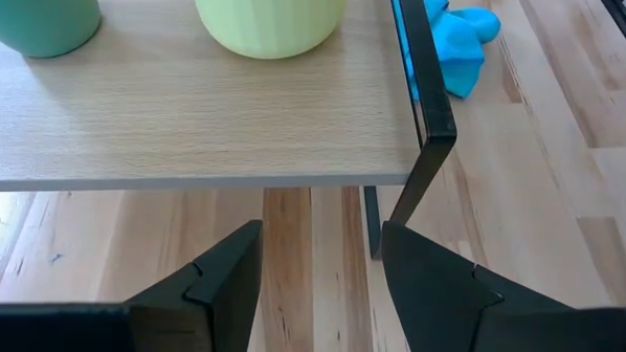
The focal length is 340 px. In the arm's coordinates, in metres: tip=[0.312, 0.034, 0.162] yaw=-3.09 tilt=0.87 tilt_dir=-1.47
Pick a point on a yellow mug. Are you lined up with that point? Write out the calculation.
Yellow mug: pixel (268, 22)
Where the gripper would land if lowered straight down: (326, 316)
Error right in the picture ≈ -0.023 m
Error up in the picture ≈ 0.108 m
Picture right, in the arm's axes = (cos(yaw), sin(yaw)) = (cos(-3.09), sin(-3.09)) = (-0.999, -0.052)
Picture up, in the arm's axes = (-sin(yaw), cos(yaw)) = (0.052, -0.999)
Move = error right × picture right + error up × picture up = -0.023 × (-0.999, -0.052) + 0.108 × (0.052, -0.999) = (0.029, -0.107) m
Goal = tip + move = (0.312, 0.034) + (0.029, -0.107) = (0.341, -0.073) m
Length of the move = √(0.029² + (-0.107)²) = 0.111 m
Lined up (within 0.02 m)? 0.111 ≥ 0.02, so no
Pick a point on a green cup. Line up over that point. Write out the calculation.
Green cup: pixel (42, 19)
Where the gripper would land if lowered straight down: (326, 316)
Error right in the picture ≈ -0.146 m
Error up in the picture ≈ 0.126 m
Picture right, in the arm's axes = (cos(yaw), sin(yaw)) = (cos(-3.09), sin(-3.09)) = (-0.999, -0.052)
Picture up, in the arm's axes = (-sin(yaw), cos(yaw)) = (0.052, -0.999)
Move = error right × picture right + error up × picture up = -0.146 × (-0.999, -0.052) + 0.126 × (0.052, -0.999) = (0.152, -0.118) m
Goal = tip + move = (0.312, 0.034) + (0.152, -0.118) = (0.464, -0.084) m
Length of the move = √(0.152² + (-0.118)²) = 0.192 m
Already lined up (within 0.02 m)? 0.192 ≥ 0.02, so no
